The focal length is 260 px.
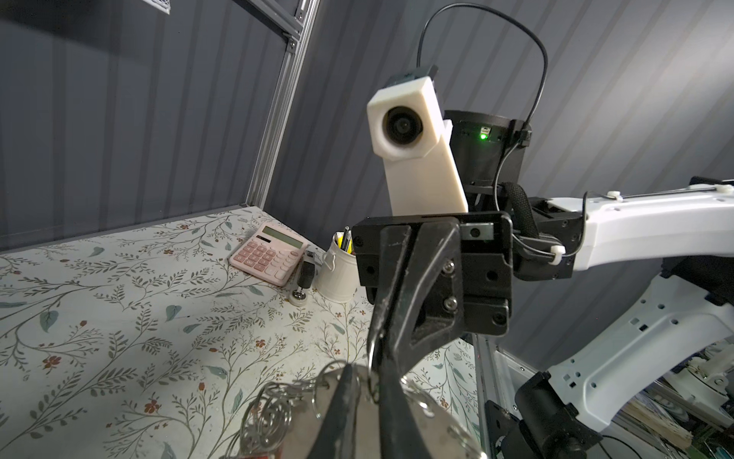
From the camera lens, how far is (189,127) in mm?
530

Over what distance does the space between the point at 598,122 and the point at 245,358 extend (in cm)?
76.0

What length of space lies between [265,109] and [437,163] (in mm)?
682

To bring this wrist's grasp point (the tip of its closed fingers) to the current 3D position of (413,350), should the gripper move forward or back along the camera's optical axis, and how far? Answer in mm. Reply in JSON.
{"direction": "forward", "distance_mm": 21}

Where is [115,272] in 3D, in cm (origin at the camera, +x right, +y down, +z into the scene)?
(-38.6, 6.1, 39.4)

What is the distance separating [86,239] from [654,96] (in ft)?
3.408

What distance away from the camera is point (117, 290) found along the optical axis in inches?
14.66

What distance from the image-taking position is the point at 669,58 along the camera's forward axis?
0.472m

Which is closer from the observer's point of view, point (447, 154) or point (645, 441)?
point (447, 154)

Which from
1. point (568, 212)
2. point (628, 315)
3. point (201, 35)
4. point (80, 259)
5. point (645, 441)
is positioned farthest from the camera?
point (645, 441)

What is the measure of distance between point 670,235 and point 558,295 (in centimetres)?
43.5

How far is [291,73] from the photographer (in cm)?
67.8

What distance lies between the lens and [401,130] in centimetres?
13.6

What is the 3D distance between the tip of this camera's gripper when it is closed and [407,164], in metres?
0.111

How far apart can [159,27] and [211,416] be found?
53.8cm

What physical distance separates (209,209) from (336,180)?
0.343 metres

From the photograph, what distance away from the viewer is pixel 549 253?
226 millimetres

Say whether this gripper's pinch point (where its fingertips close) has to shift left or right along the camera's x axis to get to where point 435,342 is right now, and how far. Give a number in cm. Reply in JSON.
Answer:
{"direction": "right", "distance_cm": 3.7}

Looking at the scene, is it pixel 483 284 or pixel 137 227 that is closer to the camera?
pixel 483 284

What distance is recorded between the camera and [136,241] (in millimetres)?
462

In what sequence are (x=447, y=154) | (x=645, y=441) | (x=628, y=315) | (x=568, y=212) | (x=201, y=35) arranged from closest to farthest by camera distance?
(x=447, y=154) < (x=568, y=212) < (x=628, y=315) < (x=201, y=35) < (x=645, y=441)

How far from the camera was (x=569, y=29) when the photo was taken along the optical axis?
50.6cm

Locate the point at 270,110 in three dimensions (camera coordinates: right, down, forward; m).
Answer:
(-0.265, -0.306, 0.709)

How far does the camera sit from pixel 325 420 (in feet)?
0.223

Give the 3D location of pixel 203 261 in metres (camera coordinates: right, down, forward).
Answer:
(-0.313, 0.057, 0.491)

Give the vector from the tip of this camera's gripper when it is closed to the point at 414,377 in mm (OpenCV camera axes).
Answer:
(88, 202, 379)

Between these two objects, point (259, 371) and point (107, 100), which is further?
point (107, 100)
